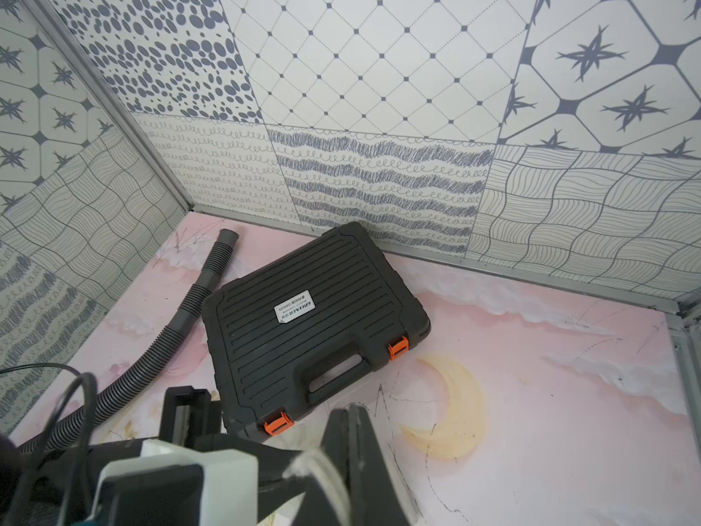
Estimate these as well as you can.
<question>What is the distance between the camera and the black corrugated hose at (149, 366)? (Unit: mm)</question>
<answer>about 568 millimeters</answer>
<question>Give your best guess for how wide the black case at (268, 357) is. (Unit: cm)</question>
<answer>about 35.8 centimeters</answer>
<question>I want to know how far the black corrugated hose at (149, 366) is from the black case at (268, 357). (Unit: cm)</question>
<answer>about 26.2 centimeters</answer>
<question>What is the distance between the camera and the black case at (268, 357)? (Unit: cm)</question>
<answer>about 49.9 centimeters</answer>
